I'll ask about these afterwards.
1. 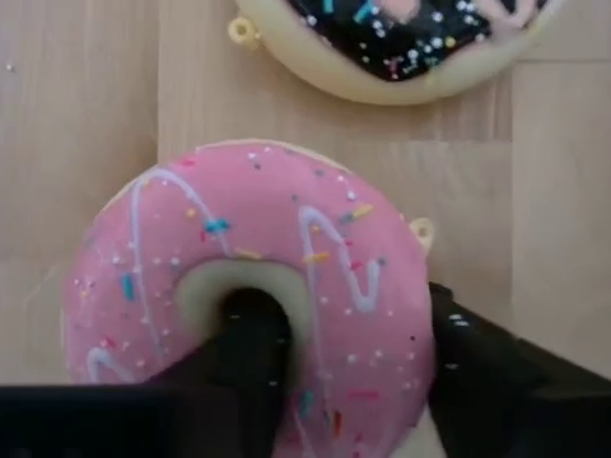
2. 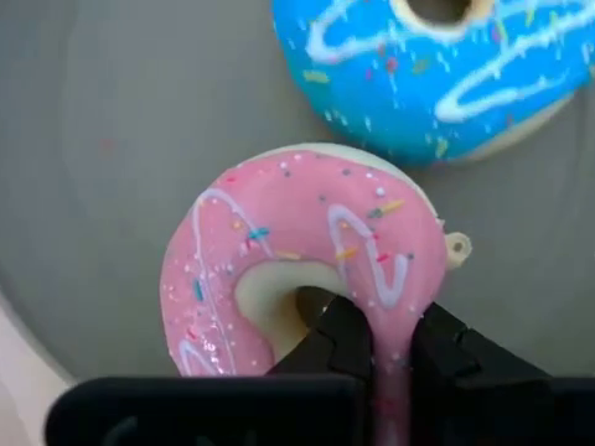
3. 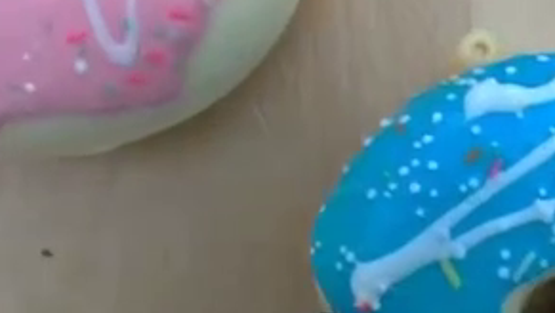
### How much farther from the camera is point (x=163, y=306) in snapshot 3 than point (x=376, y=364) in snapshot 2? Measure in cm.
2.8

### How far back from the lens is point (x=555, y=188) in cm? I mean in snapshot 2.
10.2

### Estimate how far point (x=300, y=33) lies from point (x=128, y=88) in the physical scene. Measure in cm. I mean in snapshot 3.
2.8

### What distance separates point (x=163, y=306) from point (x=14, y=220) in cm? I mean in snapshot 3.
2.7

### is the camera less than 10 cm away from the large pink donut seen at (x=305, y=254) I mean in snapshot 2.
yes

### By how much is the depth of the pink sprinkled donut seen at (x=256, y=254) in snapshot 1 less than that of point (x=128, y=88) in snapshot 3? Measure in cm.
2.5

